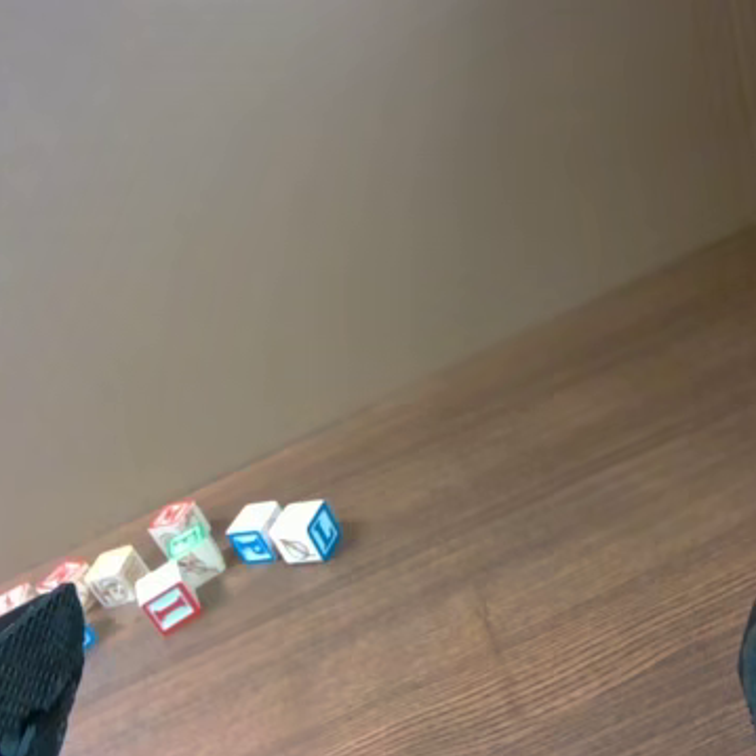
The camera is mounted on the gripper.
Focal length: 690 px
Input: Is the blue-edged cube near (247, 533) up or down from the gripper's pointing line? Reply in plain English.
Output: In the tool frame, the vertical direction toward the blue-edged cube near (247, 533) is down.
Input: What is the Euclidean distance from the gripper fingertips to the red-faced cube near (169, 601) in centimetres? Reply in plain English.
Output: The straight-line distance between the gripper tips and the red-faced cube near (169, 601) is 40.3 centimeters.
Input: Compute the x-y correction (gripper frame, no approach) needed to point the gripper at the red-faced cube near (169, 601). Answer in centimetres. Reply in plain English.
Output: Aligning the claw with the red-faced cube near (169, 601) in the gripper's frame takes 16.2 centimeters left and 24.9 centimeters down.
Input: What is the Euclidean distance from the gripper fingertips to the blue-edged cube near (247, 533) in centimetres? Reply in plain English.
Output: The straight-line distance between the gripper tips and the blue-edged cube near (247, 533) is 40.3 centimeters.
